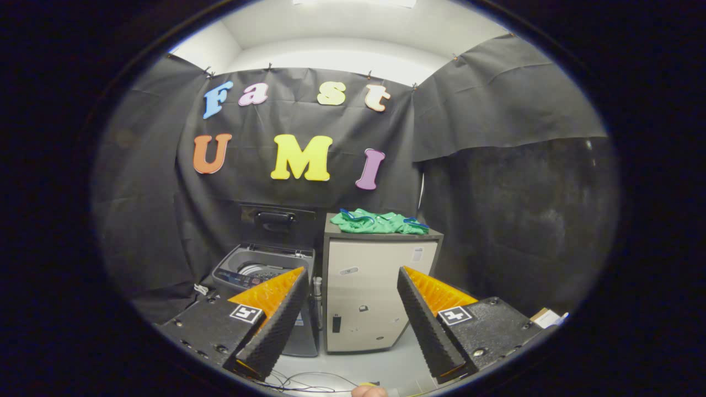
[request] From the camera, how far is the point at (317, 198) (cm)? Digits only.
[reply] 111.6
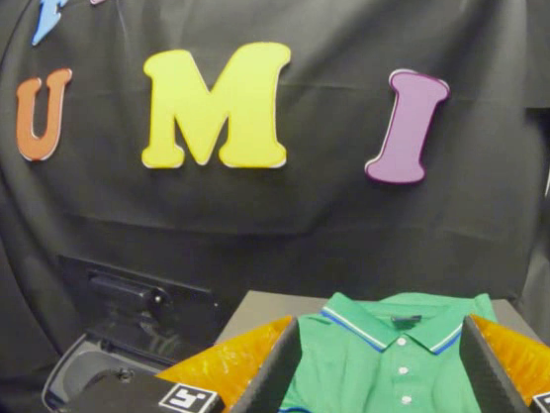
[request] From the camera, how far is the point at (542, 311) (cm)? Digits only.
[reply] 60.6
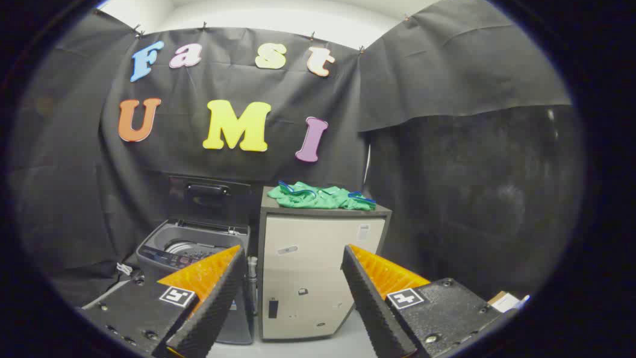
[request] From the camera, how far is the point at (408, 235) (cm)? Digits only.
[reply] 92.2
